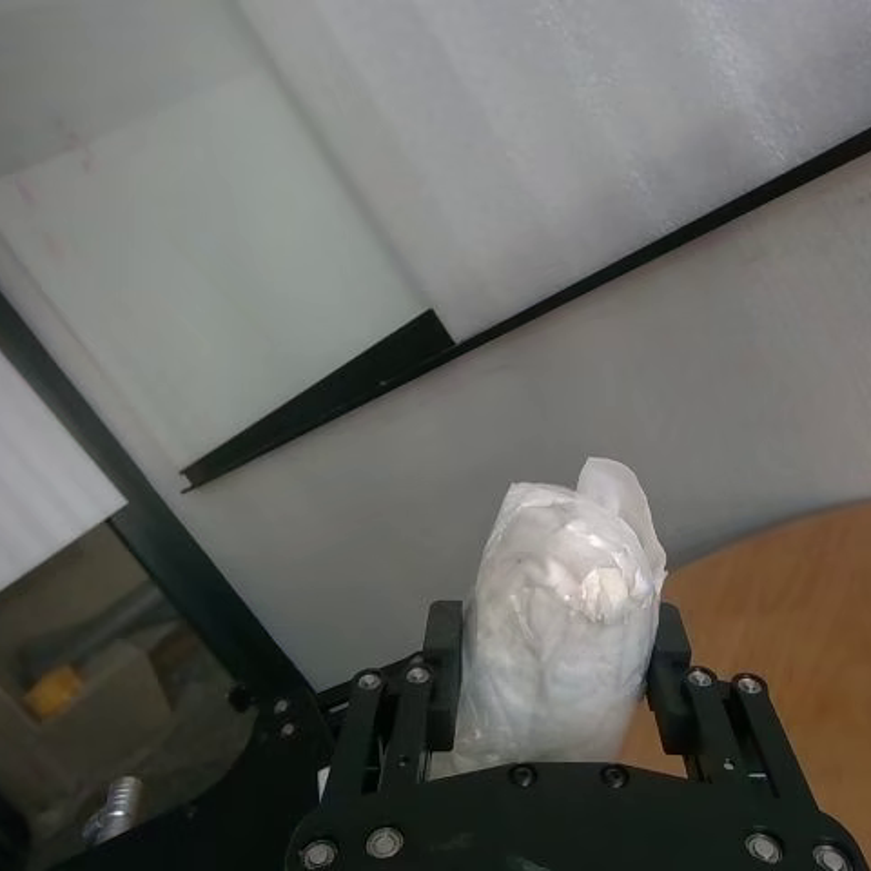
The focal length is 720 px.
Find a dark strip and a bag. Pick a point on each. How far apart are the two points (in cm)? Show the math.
Dark strip: at (347, 389), depth ≈ 96.8 cm
Bag: at (565, 603), depth ≈ 14.7 cm
Offset in the image plane ≈ 24.8 cm
Depth offset = 96.8 - 14.7 = 82.1 cm
Straight-line distance = sqrt(offset in the image plane^2 + depth offset^2) = sqrt(24.8^2 + 82.1^2) = 85.8 cm
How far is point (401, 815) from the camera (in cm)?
10.0
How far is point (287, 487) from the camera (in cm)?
136.8
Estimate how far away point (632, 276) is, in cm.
56.6
